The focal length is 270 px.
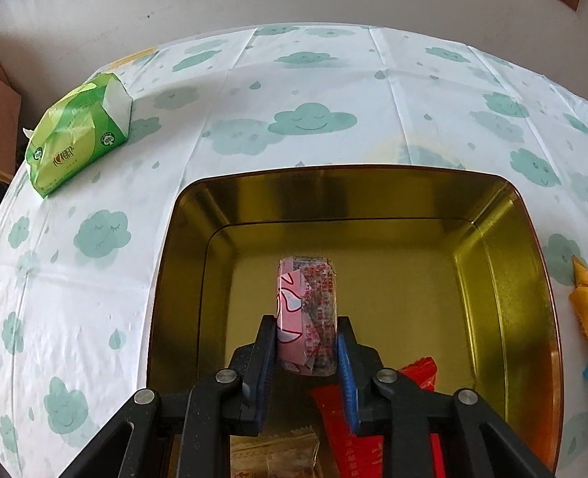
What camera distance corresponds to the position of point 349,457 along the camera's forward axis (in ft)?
0.31

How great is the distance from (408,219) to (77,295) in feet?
0.80

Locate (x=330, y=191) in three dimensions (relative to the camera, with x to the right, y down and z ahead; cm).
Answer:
(1.8, -2.4, 13.4)

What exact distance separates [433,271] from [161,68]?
16.37 inches

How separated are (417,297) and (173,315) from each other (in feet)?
0.41

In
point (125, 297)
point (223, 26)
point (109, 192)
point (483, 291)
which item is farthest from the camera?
point (223, 26)

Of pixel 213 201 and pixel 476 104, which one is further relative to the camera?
pixel 476 104

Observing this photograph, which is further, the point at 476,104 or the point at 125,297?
the point at 476,104

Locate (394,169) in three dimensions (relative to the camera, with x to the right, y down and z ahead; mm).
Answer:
(45, -32, 116)

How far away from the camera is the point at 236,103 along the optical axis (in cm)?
23.0

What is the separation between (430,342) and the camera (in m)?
0.13

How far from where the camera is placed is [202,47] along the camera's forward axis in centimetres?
32.0

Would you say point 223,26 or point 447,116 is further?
point 223,26

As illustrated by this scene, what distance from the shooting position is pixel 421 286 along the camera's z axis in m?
0.14

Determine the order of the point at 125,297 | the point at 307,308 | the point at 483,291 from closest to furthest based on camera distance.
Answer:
the point at 307,308, the point at 483,291, the point at 125,297

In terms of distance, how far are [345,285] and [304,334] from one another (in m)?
0.05

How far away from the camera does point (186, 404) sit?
6.7 cm

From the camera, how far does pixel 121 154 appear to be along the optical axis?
0.22m

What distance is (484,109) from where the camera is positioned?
20.9cm

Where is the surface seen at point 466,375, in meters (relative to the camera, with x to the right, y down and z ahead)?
(0.095, 0.074, 0.115)

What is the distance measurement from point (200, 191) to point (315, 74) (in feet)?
0.65

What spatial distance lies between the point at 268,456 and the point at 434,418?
0.08 m

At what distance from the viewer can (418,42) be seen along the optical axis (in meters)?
0.28
